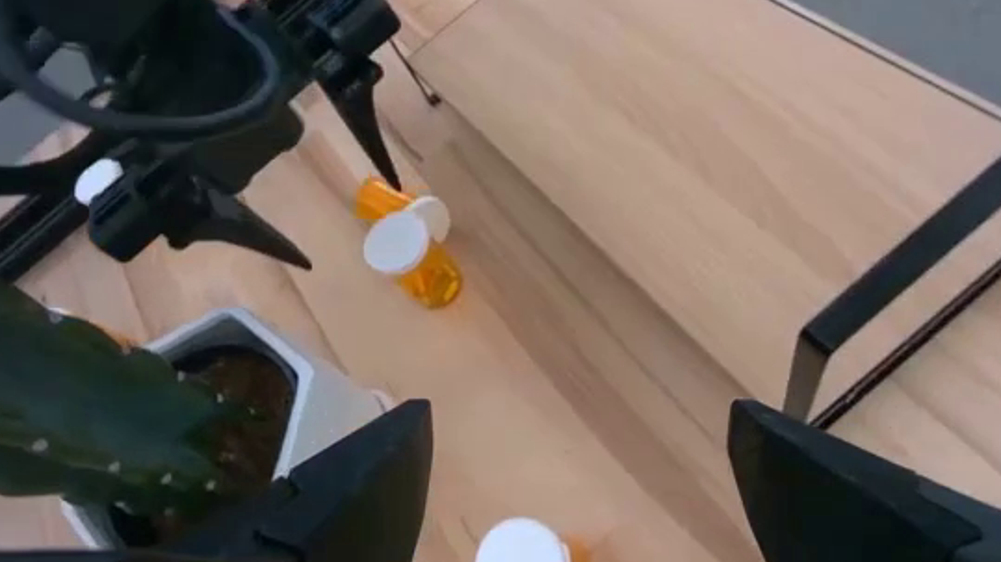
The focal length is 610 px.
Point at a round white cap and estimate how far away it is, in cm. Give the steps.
Pixel: (396, 240)
Endpoints: (372, 268), (420, 219)
Apparent span = √((420 - 372)² + (268 - 219)²) = 69 px
Actual span ≈ 4.4 cm
Distance = focal length × actual span / apparent span = 610 × 4.4 / 69 = 38.9 cm
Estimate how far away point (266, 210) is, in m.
0.539
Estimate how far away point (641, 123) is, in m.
0.389
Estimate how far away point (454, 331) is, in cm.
42.7
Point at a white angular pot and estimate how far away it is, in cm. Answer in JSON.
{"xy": [335, 407], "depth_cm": 30.2}
